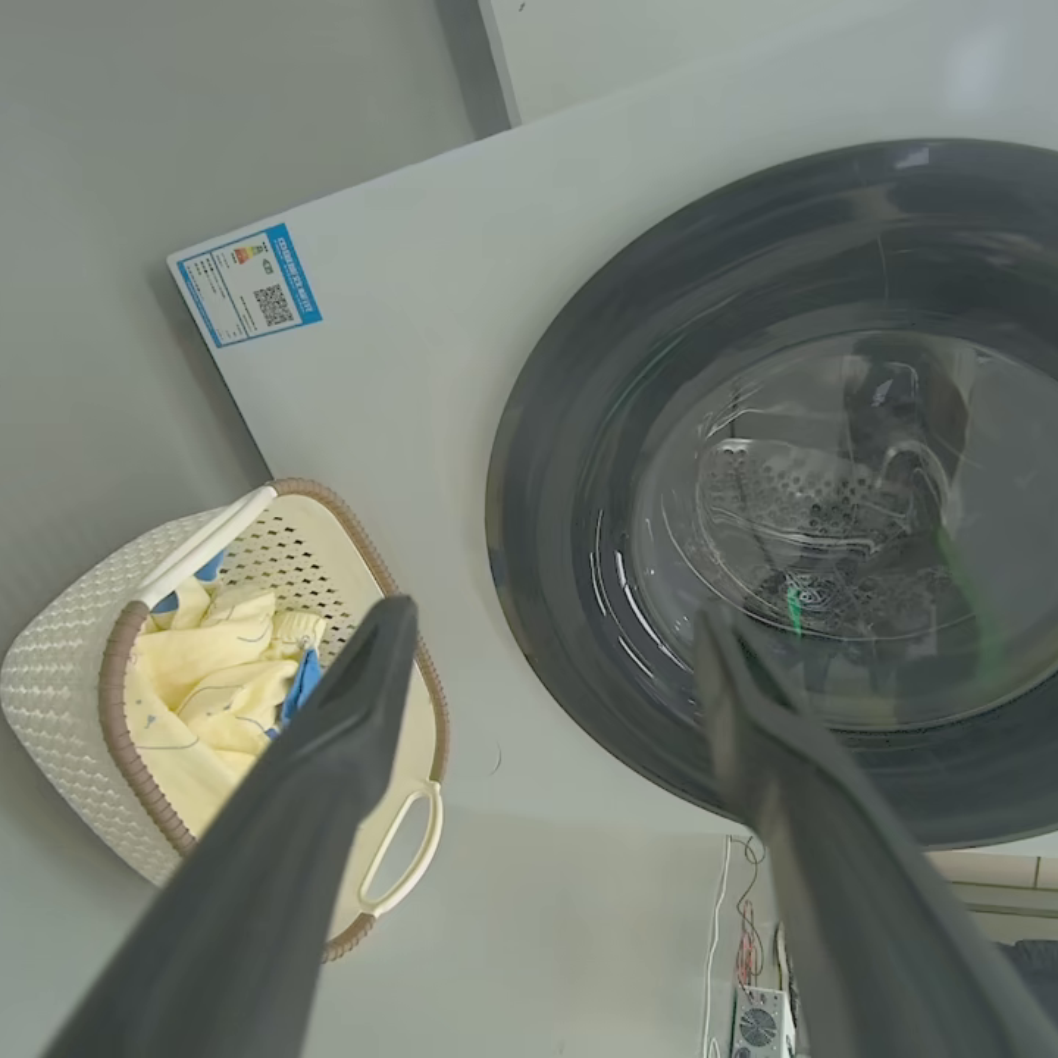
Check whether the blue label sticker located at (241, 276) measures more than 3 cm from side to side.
yes
